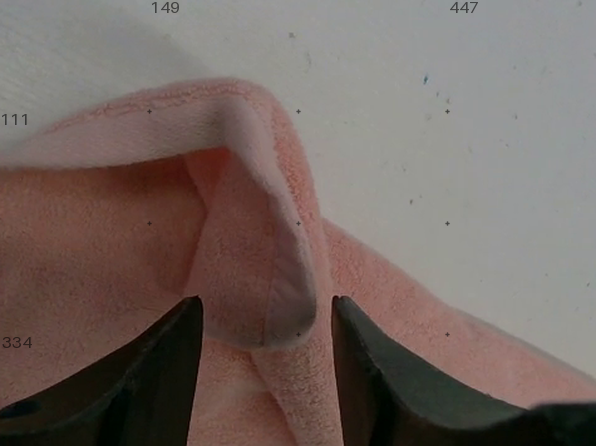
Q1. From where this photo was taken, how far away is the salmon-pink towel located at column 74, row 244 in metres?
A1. Around 0.171 m.

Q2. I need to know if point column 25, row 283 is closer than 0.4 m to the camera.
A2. Yes.

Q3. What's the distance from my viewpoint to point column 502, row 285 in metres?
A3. About 0.287 m from the camera.

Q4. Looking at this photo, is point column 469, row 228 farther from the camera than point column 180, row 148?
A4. Yes.

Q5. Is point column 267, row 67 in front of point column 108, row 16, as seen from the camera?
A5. No.

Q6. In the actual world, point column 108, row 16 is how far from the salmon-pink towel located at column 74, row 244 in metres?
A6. approx 0.086 m

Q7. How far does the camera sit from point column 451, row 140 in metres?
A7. It's 0.261 m away.

